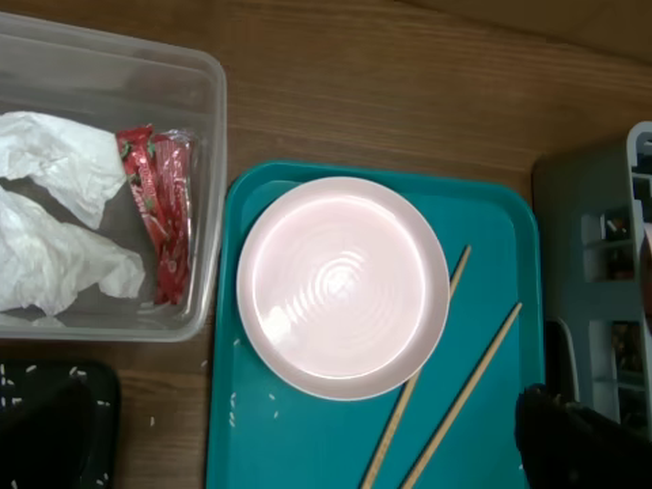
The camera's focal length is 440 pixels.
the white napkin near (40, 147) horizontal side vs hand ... left
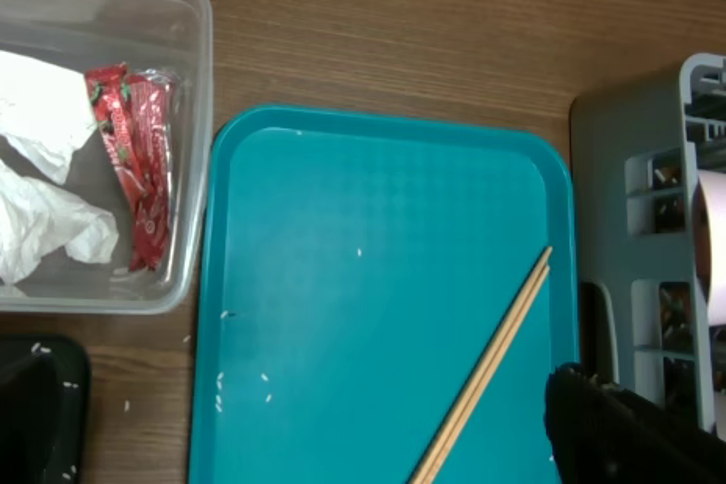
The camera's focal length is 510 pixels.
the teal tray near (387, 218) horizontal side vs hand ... right
